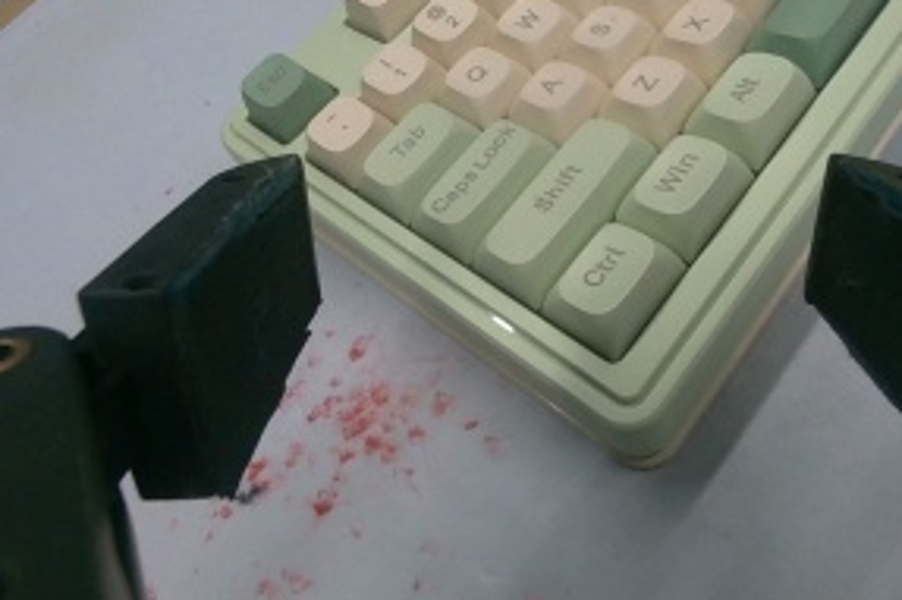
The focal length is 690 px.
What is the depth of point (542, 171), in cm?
13.9
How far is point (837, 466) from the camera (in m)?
0.120
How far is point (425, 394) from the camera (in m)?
0.154
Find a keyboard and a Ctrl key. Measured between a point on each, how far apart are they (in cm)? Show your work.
Keyboard: pixel (570, 95), depth ≈ 14.6 cm
Ctrl key: pixel (614, 287), depth ≈ 12.0 cm
Offset in the image plane ≈ 4.0 cm
Depth offset = 14.6 − 12.0 = 2.6 cm
Straight-line distance = √(offset in the image plane² + depth offset²) = √(4.0² + 2.6²) = 4.8 cm
